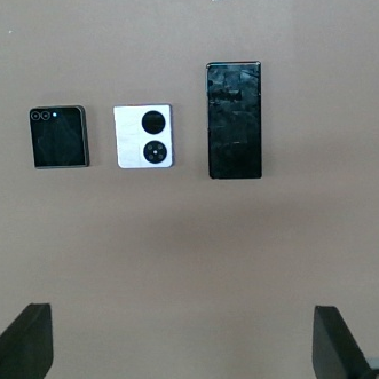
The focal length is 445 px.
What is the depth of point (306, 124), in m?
0.599
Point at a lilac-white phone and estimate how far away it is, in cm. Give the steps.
Location: (144, 136)
Edge pixels: (142, 106), (145, 168)
Size in pixels = √((145 − 142)² + (168 − 106)²) = 62 px
True size ≈ 8.4 cm
Distance = focal length × true size / size in pixels = 445 × 8.4 / 62 = 60.3 cm
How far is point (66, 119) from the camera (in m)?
0.591
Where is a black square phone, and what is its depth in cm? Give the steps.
Location: (58, 136)
Edge pixels: (58, 107), (60, 168)
Size in pixels = √((60 − 58)² + (168 − 107)²) = 61 px
True size ≈ 8.3 cm
Distance = focal length × true size / size in pixels = 445 × 8.3 / 61 = 60.5 cm
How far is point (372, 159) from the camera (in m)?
0.605
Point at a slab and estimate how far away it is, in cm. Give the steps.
Location: (235, 119)
Edge pixels: (233, 61), (235, 177)
Size in pixels = √((235 − 233)² + (177 − 61)²) = 116 px
True size ≈ 15.4 cm
Distance = focal length × true size / size in pixels = 445 × 15.4 / 116 = 59.1 cm
